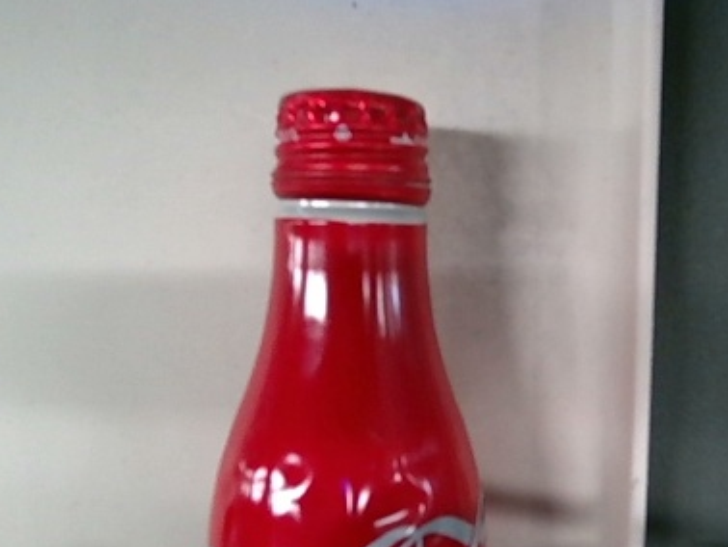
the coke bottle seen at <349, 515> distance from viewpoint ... 120 mm
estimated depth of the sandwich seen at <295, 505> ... not found
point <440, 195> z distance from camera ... 176 mm
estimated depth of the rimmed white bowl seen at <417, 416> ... rimmed white bowl not visible
